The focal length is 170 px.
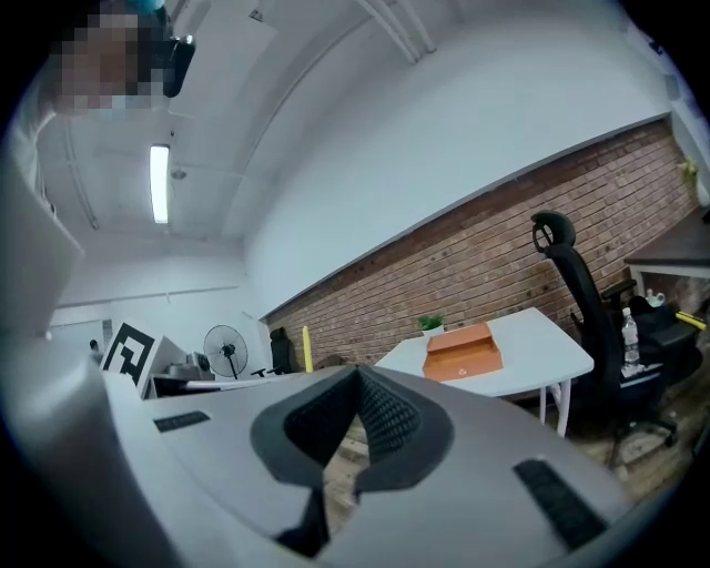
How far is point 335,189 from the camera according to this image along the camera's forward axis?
1.385 metres

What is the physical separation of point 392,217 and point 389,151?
53.1cm

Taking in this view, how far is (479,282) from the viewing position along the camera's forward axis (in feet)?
2.954

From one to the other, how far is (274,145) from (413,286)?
2.272m

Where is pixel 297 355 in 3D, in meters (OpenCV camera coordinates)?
(-0.855, 1.048, 2.248)

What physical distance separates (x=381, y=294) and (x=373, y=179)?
905 millimetres

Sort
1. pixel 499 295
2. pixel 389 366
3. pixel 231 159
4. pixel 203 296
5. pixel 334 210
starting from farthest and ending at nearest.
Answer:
1. pixel 203 296
2. pixel 231 159
3. pixel 334 210
4. pixel 499 295
5. pixel 389 366

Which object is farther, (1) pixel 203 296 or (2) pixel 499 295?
(1) pixel 203 296

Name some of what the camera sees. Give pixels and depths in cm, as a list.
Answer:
- box (463, 348): 53.3 cm

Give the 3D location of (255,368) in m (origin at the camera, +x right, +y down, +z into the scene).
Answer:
(-1.744, 1.476, 2.456)

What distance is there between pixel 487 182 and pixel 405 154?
1.895ft

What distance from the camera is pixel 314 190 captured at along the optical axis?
1.559 metres

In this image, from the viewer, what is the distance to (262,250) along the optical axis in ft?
7.877

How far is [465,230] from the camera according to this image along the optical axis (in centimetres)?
92.8

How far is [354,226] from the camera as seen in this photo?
129.0 centimetres

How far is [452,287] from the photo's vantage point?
1010 mm

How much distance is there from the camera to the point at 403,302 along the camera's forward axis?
4.044ft
